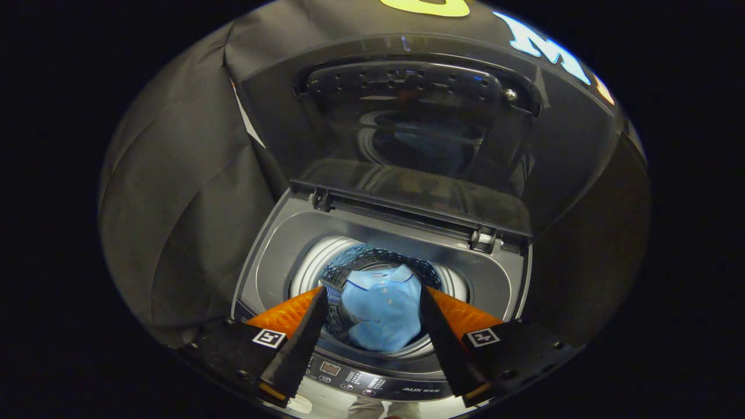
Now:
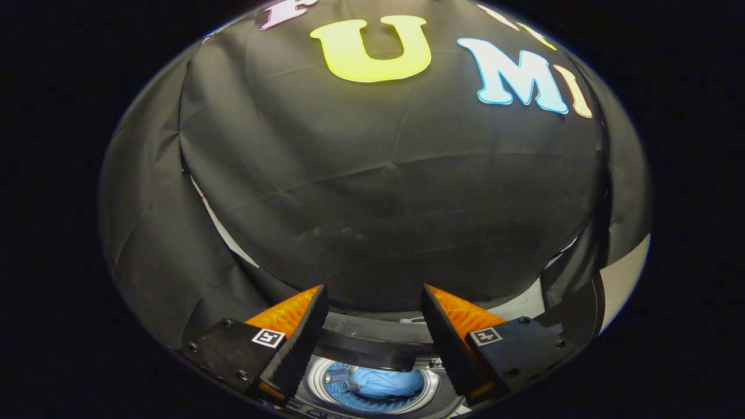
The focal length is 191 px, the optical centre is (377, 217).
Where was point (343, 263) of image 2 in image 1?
hidden
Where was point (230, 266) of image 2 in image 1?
[242, 145]
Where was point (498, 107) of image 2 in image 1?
[528, 55]
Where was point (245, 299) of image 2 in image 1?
[249, 188]
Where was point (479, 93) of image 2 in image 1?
[511, 42]
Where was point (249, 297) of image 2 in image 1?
[255, 185]
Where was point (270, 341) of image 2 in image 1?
on the gripper
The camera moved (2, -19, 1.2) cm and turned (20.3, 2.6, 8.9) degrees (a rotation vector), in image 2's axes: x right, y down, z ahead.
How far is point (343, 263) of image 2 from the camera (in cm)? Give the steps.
In image 1: hidden, so can't triangulate
Estimated depth: about 66.7 cm
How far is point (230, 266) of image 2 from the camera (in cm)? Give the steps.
In image 1: (242, 145)
Lens distortion: too large to triangulate
Estimated depth: about 46.2 cm
